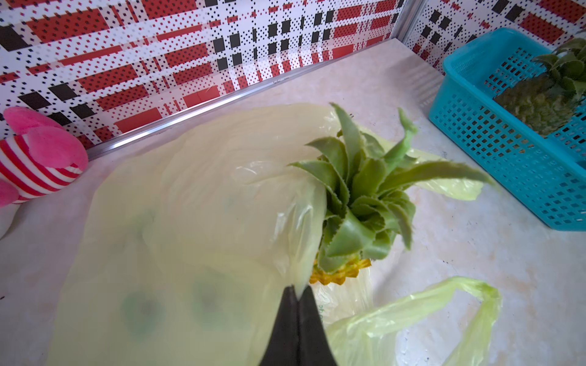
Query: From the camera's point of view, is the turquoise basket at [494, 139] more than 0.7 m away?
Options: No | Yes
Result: No
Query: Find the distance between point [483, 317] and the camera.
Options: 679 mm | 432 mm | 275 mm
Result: 275 mm
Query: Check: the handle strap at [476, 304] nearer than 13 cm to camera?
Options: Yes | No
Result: No
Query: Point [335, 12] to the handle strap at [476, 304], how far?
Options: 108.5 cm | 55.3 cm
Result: 55.3 cm
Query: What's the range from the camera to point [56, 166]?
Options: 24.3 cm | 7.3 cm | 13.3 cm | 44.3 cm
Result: 24.3 cm
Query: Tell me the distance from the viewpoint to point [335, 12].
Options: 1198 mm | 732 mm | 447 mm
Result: 447 mm
